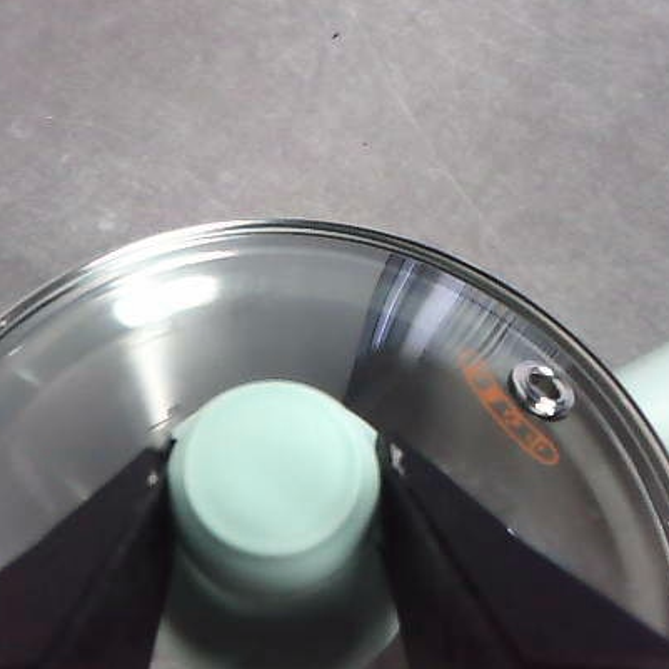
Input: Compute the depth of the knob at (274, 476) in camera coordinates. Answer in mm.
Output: Looks like 106mm.
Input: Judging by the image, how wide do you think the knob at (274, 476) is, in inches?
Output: Looks like 1in.
